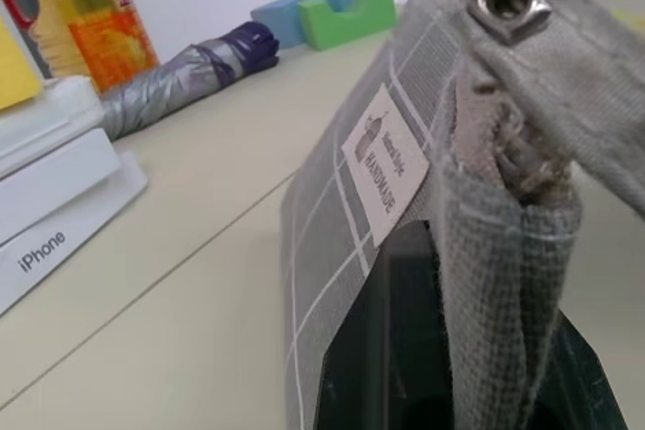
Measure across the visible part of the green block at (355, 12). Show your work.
True size ~ 11.0 cm
Edges: (303, 28), (392, 1)
Size in pixels = sqrt((392 - 303)**2 + (28 - 1)**2) = 93 px
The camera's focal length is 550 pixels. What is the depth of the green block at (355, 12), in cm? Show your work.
Distance = focal length * true size / size in pixels = 550 * 11.0 / 93 = 65.1 cm
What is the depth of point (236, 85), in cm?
56.7
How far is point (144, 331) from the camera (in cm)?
22.9
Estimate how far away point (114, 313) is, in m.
0.249
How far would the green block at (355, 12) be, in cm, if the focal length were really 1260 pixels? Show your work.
Distance = focal length * true size / size in pixels = 1260 * 11.0 / 93 = 149.0 cm
